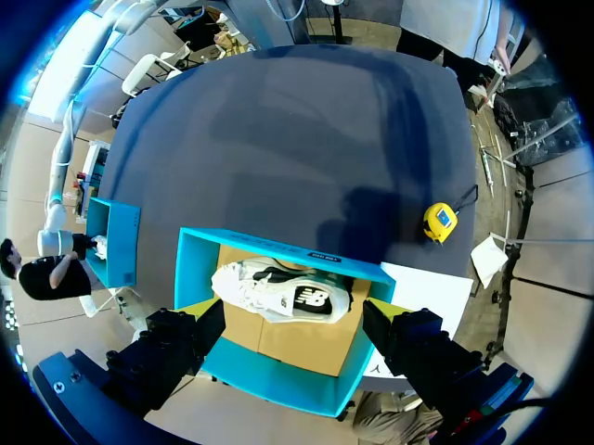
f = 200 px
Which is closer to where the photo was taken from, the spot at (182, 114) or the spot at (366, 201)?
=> The spot at (366, 201).
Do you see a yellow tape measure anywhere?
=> Yep.
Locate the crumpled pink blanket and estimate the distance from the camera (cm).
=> I don't see any crumpled pink blanket in this image.
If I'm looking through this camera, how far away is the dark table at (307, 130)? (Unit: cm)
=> 42.1cm.
